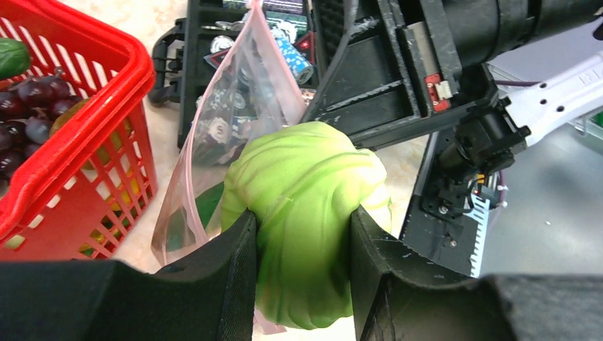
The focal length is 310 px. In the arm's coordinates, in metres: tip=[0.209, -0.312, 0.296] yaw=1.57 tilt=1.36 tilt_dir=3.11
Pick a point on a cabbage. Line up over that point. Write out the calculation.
Cabbage: at (302, 177)
Spot straight below the gripper: (306, 210)
Offset right in the image ≈ -0.006 m
Offset up in the image ≈ 0.005 m
Image right, in the arm's axes = (cos(yaw), sin(yaw)) = (cos(1.57), sin(1.57)) = (0.001, 1.000)
Image up, in the arm's axes = (-sin(yaw), cos(yaw)) = (-1.000, 0.001)
Move = offset right · image right + offset up · image up = -0.006 · (0.001, 1.000) + 0.005 · (-1.000, 0.001) = (-0.005, -0.006) m
Target = tip + move = (0.209, -0.312) + (-0.005, -0.006) = (0.204, -0.318) m
Length of the move = √((-0.005)² + (-0.006)²) = 0.008 m
Lined up to begin with (within 0.02 m)? 0.008 < 0.02, so yes
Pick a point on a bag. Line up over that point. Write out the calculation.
Bag: at (252, 104)
Spot straight below the gripper: (306, 210)
Offset right in the image ≈ -0.033 m
Offset up in the image ≈ 0.080 m
Image right, in the arm's axes = (cos(yaw), sin(yaw)) = (cos(1.57), sin(1.57)) = (0.001, 1.000)
Image up, in the arm's axes = (-sin(yaw), cos(yaw)) = (-1.000, 0.001)
Move = offset right · image right + offset up · image up = -0.033 · (0.001, 1.000) + 0.080 · (-1.000, 0.001) = (-0.080, -0.033) m
Target = tip + move = (0.209, -0.312) + (-0.080, -0.033) = (0.129, -0.345) m
Length of the move = √((-0.080)² + (-0.033)²) = 0.087 m
Lined up to begin with (within 0.02 m)? 0.087 ≥ 0.02, so no
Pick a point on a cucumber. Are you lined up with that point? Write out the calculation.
Cucumber: at (15, 58)
Spot straight below the gripper: (306, 210)
Offset right in the image ≈ -0.225 m
Offset up in the image ≈ 0.141 m
Image right, in the arm's axes = (cos(yaw), sin(yaw)) = (cos(1.57), sin(1.57)) = (0.001, 1.000)
Image up, in the arm's axes = (-sin(yaw), cos(yaw)) = (-1.000, 0.001)
Move = offset right · image right + offset up · image up = -0.225 · (0.001, 1.000) + 0.141 · (-1.000, 0.001) = (-0.141, -0.225) m
Target = tip + move = (0.209, -0.312) + (-0.141, -0.225) = (0.068, -0.537) m
Length of the move = √((-0.141)² + (-0.225)²) = 0.266 m
Lined up (within 0.02 m)? 0.266 ≥ 0.02, so no
